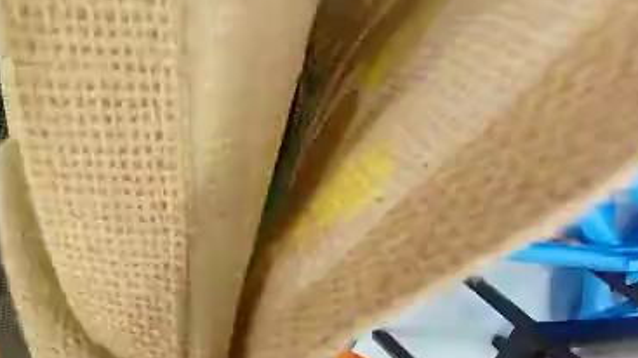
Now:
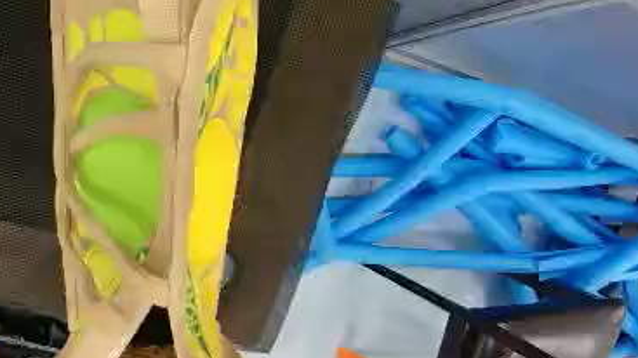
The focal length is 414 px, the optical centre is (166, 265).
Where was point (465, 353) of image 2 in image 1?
out of view
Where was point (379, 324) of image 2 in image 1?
[421, 303]
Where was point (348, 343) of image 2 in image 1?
[382, 321]
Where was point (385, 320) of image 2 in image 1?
[427, 300]
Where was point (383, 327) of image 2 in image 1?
[427, 308]
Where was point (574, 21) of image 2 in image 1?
out of view
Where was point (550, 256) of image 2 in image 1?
out of view
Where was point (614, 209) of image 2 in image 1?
out of view
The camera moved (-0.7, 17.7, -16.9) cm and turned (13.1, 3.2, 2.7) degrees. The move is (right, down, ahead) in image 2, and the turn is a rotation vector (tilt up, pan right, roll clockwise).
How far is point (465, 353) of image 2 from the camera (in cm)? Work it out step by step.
Match in image 1: out of view, so can't triangulate
Estimated depth ≈ 100.4 cm
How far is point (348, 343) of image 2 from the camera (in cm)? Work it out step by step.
Match in image 1: (382, 321)
Lens distortion: small
Corrected for the turn = (382, 321) rotated by (-13.1, -3.2, -2.7) degrees = (369, 409)
Disparity in y = 409 − 343 = 66 px
Pixels from centre = 409 − 265 = 144 px
Depth = (focal length × move down − pixels from centre × move ahead) ÷ disparity = (414 × 17.7 − 144 × (-16.9)) ÷ 66 = (7327.8 − (-2433.6)) ÷ 66 = 9761.4 ÷ 66 = 147.9 cm
